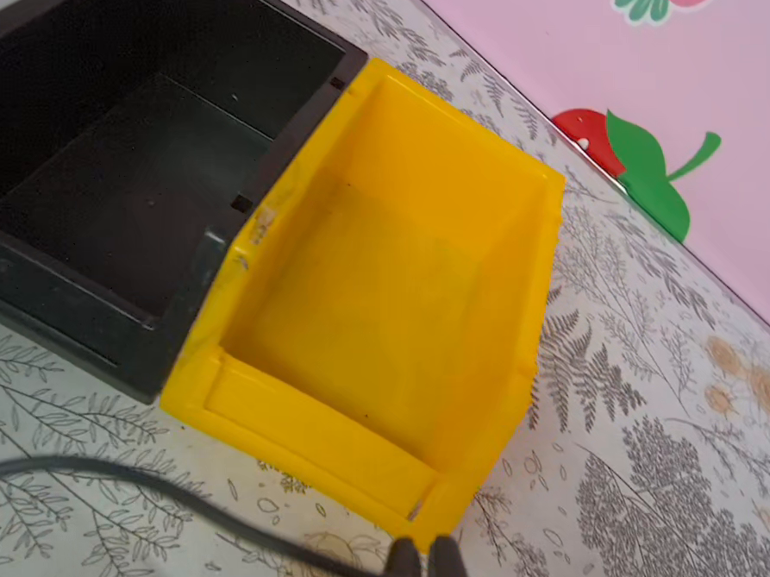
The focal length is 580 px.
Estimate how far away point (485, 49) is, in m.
0.536
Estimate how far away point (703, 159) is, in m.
0.462
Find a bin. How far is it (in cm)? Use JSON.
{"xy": [306, 429], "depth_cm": 21.9}
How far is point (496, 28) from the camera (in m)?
0.520
